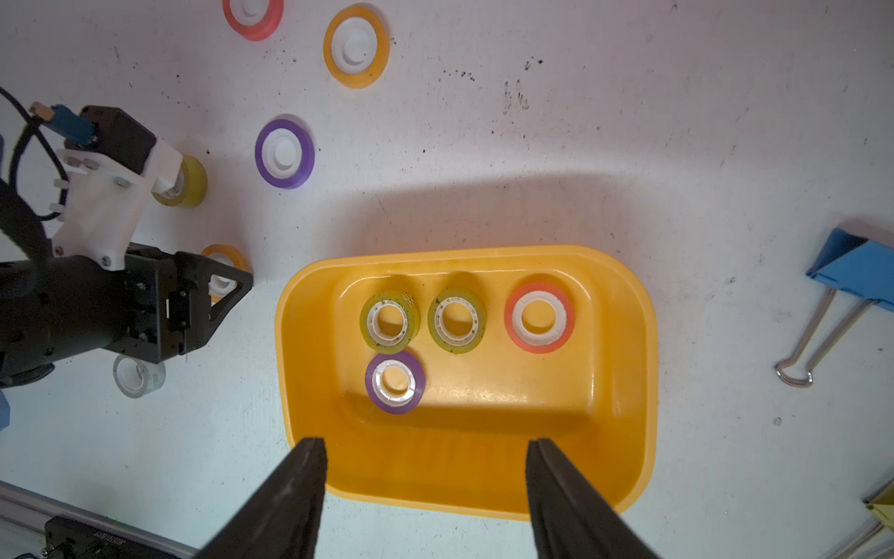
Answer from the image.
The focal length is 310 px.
Q1. how do i move the hand so it points straight at the purple tape roll at pixel (287,173), left/right and up/down
A1. Left by 13.3 cm and up by 4.3 cm.

Q2. Give me the range from the camera to the purple tape roll at pixel (287,173).
A2. 27.5 cm.

